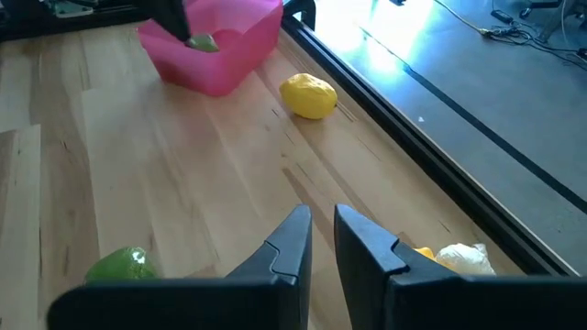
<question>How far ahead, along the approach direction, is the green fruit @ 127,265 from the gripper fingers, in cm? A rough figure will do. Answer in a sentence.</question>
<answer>The fingertips would draw even with the green fruit @ 127,265 after a forward move of 7 cm.</answer>
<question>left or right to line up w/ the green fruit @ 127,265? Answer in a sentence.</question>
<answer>Aligning the TCP with the green fruit @ 127,265 requires a shift to the left.</answer>
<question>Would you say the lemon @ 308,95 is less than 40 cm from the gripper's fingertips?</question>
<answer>yep</answer>
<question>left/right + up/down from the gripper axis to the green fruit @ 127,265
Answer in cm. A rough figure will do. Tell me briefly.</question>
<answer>You'd move 13 cm left and 8 cm down.</answer>
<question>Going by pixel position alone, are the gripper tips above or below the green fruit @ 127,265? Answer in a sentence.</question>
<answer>The gripper tips appear above the green fruit @ 127,265 in the picture.</answer>
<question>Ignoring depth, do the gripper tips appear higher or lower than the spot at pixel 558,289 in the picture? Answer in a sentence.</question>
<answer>The gripper tips are higher in the picture.</answer>
